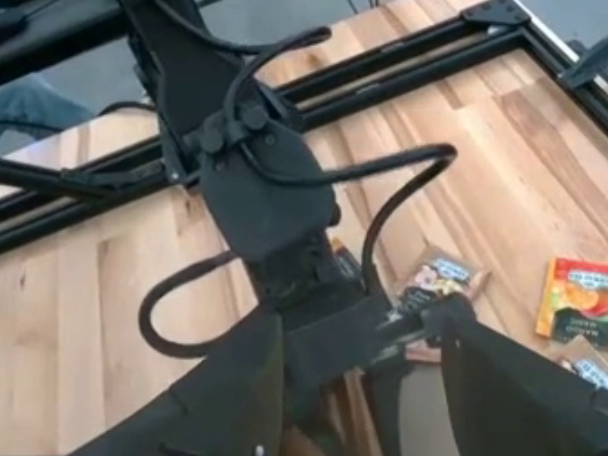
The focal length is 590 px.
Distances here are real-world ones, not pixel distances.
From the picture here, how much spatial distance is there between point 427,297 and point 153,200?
337mm

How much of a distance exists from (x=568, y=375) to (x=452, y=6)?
0.745 meters

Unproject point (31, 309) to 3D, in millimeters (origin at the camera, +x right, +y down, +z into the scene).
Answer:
(-284, 86, 614)

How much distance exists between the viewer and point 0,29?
0.852 m

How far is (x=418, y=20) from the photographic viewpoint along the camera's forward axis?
0.743 metres

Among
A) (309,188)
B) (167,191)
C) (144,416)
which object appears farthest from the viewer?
(167,191)

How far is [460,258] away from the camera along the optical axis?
513 millimetres

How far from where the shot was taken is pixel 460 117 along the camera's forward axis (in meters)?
0.622

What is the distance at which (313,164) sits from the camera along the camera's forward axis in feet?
0.950

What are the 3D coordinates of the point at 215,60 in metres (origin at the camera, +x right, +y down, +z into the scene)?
(-0.053, -0.100, 0.357)

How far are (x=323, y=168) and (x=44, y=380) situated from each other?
0.347 meters

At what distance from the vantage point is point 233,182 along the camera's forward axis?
287mm

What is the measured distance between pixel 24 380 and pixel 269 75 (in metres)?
0.450

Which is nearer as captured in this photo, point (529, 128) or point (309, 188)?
point (309, 188)

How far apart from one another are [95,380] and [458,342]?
50.5 cm

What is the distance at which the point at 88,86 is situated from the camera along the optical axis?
218.5cm

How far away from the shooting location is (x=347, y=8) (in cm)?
228.0

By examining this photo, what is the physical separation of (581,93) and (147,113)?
0.515 meters

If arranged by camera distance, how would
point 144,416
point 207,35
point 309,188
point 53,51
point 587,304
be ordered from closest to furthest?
1. point 144,416
2. point 309,188
3. point 207,35
4. point 587,304
5. point 53,51

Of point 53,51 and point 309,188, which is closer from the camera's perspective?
point 309,188

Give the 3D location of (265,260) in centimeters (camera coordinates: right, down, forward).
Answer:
(-1.8, 1.6, 28.5)

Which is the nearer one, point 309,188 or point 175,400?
point 175,400

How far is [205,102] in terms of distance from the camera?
1.176ft
